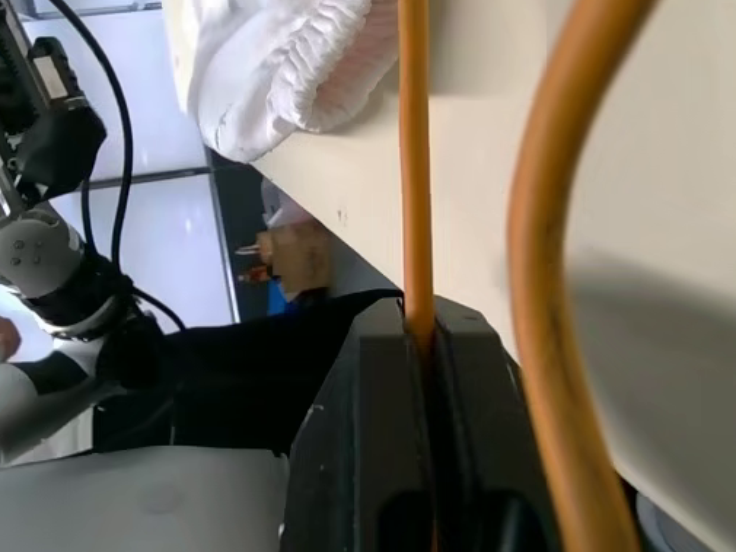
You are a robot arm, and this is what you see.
Input: What depth would a depth sensor at the camera report for the spot at pixel (25, 299)? Tell me briefly.
Output: The spot at pixel (25, 299) lies at roughly 367 mm from the camera.
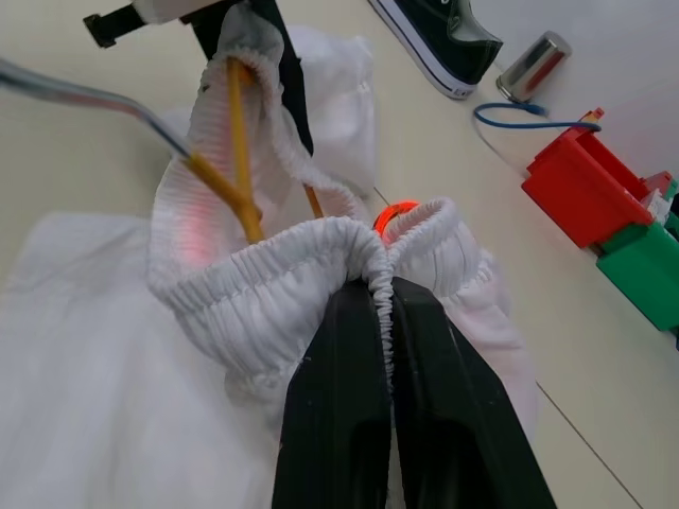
Input: What depth would a depth sensor at the camera report for the spot at pixel (314, 370)? Tell me briefly.
Output: The spot at pixel (314, 370) lies at roughly 64 mm from the camera.
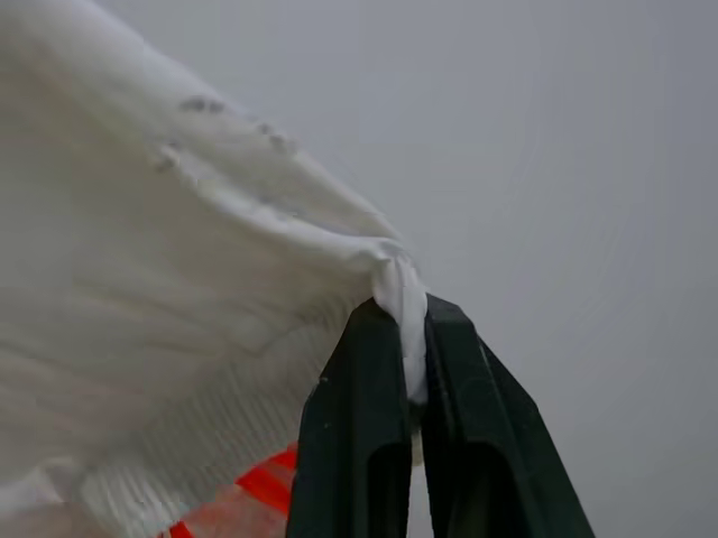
Input: What depth would a depth sensor at the camera report for the spot at pixel (169, 465)? Tell me briefly.
Output: The spot at pixel (169, 465) lies at roughly 107 mm from the camera.
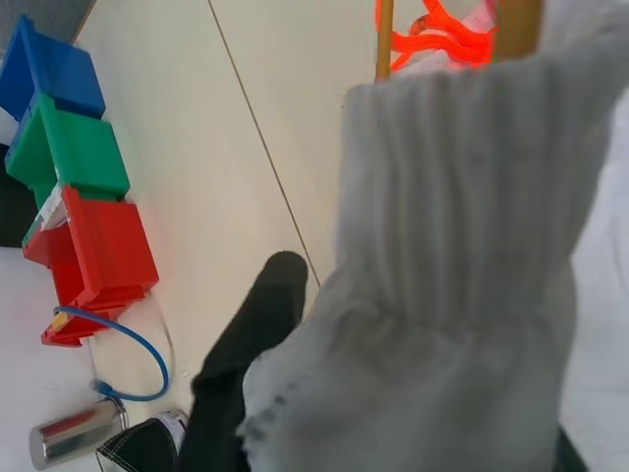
Input: What depth would a depth sensor at the camera report for the spot at pixel (602, 121)? Tell me briefly.
Output: The spot at pixel (602, 121) lies at roughly 77 mm from the camera.
